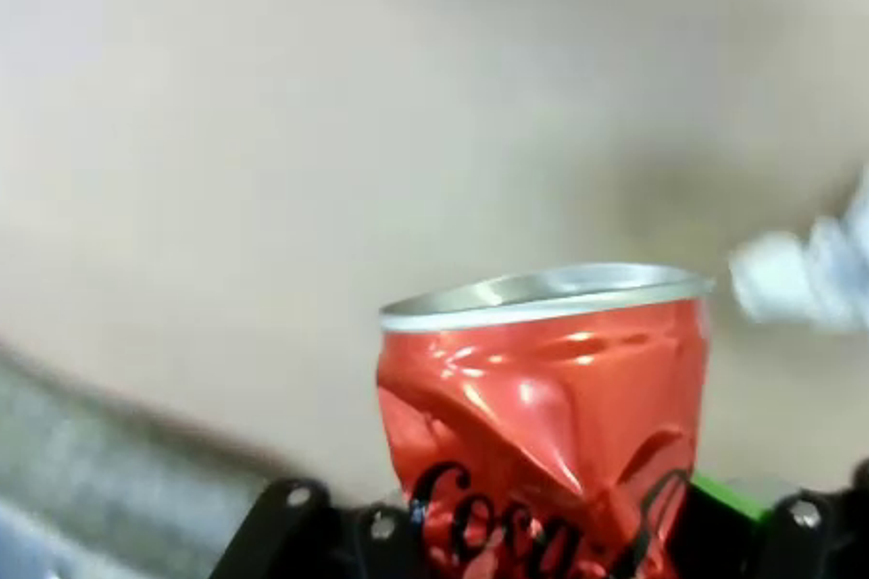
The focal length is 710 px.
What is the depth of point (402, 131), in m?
0.219
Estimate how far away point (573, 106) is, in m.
0.212
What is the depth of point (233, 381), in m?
0.247
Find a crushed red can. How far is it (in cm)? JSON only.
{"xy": [539, 395], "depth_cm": 9.7}
